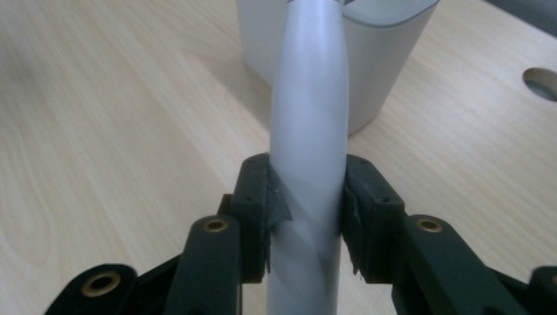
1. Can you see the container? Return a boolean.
True
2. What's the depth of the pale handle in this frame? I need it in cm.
8.5cm
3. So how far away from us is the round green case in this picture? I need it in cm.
Can't see any round green case
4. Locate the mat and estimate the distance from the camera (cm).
No mat in this image
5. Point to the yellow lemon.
Can't see any yellow lemon
